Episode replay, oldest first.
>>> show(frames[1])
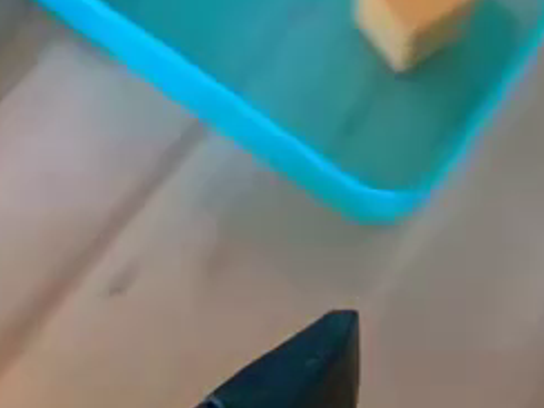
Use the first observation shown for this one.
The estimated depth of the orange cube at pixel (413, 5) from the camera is 25.2 cm.
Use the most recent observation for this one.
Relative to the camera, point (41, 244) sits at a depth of 26.7 cm.
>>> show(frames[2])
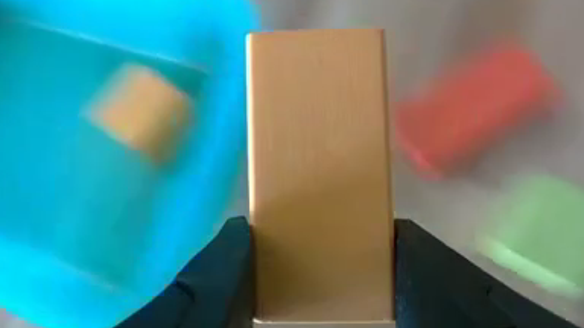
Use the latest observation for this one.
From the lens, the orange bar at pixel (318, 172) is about 9.5 cm away.
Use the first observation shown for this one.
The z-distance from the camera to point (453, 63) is 27.2 cm.
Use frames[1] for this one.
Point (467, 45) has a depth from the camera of 27.4 cm.
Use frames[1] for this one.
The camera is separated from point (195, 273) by 25.9 cm.
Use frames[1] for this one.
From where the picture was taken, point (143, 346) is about 25.3 cm away.
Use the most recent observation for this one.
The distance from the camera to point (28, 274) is 21.2 cm.
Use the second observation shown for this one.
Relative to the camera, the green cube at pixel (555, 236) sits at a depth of 16.6 cm.
